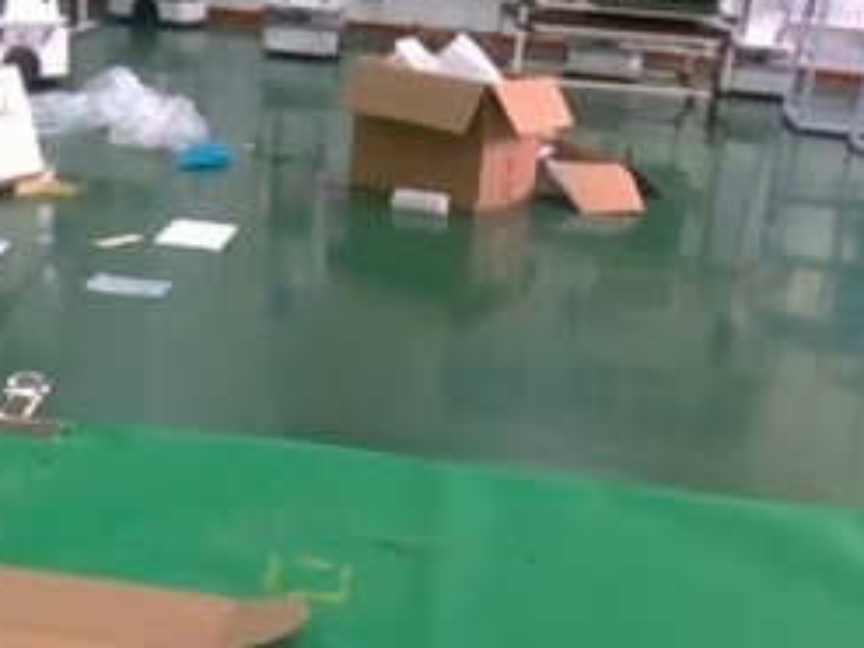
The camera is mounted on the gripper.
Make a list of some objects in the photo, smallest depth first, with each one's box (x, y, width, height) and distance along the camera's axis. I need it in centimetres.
open cardboard box: [346, 39, 228, 171], 408.5 cm
clear plastic bag: [31, 67, 179, 84], 470.0 cm

